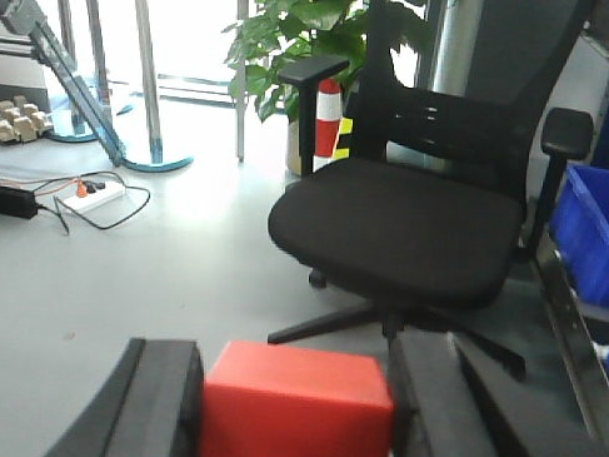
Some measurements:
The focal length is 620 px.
Comparing the red magnetic block @ (291,436) with the point at (143,134), the nearer to the camera is the red magnetic block @ (291,436).
Of the two, the point at (154,442) and the point at (283,274), the farther is the point at (283,274).
The distance between the lens and the point at (543,262) is 144cm.
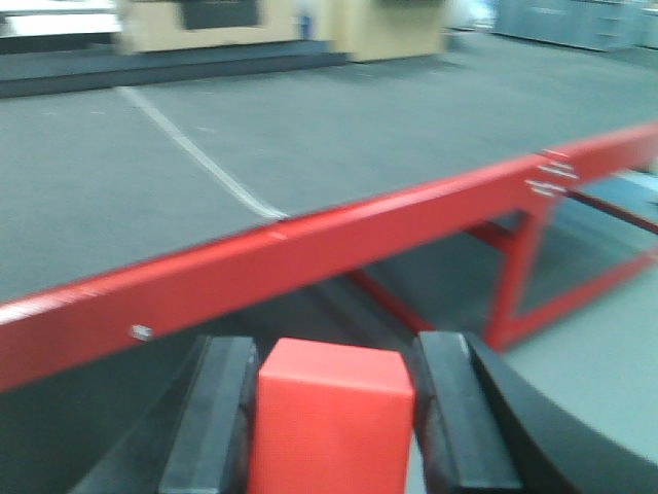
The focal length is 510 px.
Comparing the red magnetic block @ (331,422) with the point at (83,215), the nearer to the camera is the red magnetic block @ (331,422).
Of the two, the point at (508,63) and the point at (147,253), the farther is the point at (508,63).
The distance between the lens and the point at (360,233) is 79cm.
